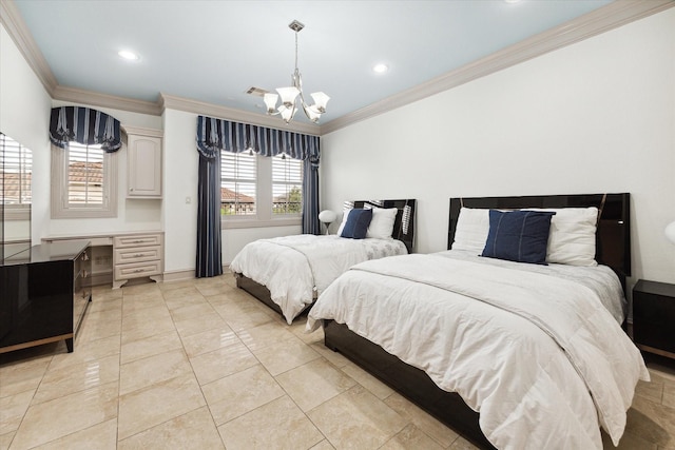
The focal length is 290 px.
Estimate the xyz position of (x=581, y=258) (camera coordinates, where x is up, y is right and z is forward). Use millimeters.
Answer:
(-272, 1968, 2365)

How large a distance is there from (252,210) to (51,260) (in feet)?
10.3

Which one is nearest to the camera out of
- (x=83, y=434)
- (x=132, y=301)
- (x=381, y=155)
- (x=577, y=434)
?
(x=577, y=434)

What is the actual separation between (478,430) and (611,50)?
123 inches

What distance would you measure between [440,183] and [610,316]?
7.99ft

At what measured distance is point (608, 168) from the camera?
2488 millimetres

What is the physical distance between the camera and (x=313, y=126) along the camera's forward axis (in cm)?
564

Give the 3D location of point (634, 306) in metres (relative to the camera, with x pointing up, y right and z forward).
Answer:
(-0.58, 2.11, 2.09)

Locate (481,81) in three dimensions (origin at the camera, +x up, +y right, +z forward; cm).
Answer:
(162, 163, 331)

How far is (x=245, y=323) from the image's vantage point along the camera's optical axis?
2902 millimetres

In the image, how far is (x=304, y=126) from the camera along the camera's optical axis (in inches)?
218

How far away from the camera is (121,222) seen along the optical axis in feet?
14.3

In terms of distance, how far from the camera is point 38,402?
1722 millimetres

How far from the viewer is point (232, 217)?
502 centimetres

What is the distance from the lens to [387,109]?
4395mm

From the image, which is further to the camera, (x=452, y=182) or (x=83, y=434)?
(x=452, y=182)

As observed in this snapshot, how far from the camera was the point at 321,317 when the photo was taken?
7.32 feet

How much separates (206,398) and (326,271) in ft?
4.97

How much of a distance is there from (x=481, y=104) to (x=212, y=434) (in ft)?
12.4

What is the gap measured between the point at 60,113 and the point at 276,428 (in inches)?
188

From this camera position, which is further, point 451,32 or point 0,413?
point 451,32

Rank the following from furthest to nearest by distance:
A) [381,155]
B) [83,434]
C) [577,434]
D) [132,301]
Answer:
[381,155], [132,301], [83,434], [577,434]

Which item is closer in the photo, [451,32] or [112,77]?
[451,32]
